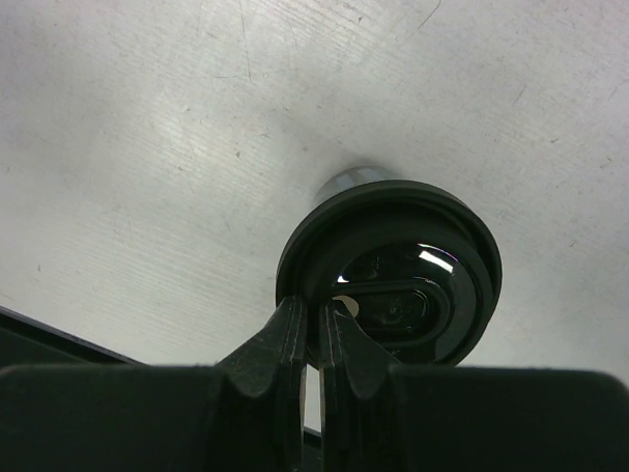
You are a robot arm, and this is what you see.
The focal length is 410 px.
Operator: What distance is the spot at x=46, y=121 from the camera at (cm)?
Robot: around 23.2 cm
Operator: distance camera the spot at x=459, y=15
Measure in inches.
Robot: around 8.4 in
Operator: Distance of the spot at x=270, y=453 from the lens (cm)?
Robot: around 5.6 cm
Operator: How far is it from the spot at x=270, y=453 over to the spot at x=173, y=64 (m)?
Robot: around 0.218 m
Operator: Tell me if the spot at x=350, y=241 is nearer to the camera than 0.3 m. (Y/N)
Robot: Y
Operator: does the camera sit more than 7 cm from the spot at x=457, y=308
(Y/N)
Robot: Y
